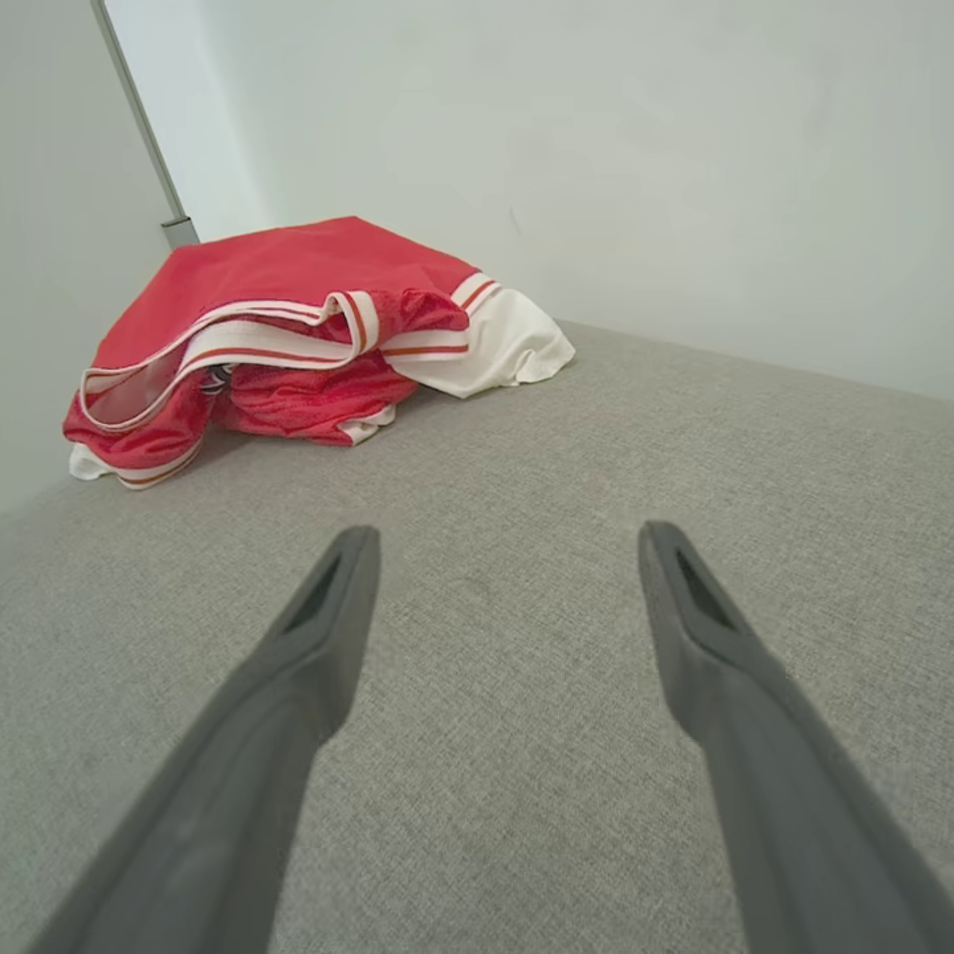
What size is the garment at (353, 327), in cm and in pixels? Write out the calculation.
Real span ≈ 26.0 cm
Edges: (81, 383), (521, 294)
Span in the image = sqrt((521 - 81)^2 + (383 - 294)^2) = 449 px
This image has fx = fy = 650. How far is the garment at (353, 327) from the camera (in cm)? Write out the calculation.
Depth = focal length * real span / span in the image = 650 * 26.0 / 449 = 37.6 cm
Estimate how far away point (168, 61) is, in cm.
90.6
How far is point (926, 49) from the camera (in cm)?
40.3
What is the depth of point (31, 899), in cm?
19.3
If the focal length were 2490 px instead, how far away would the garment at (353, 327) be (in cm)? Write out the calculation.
Depth = focal length * real span / span in the image = 2490 * 26.0 / 449 = 144.2 cm
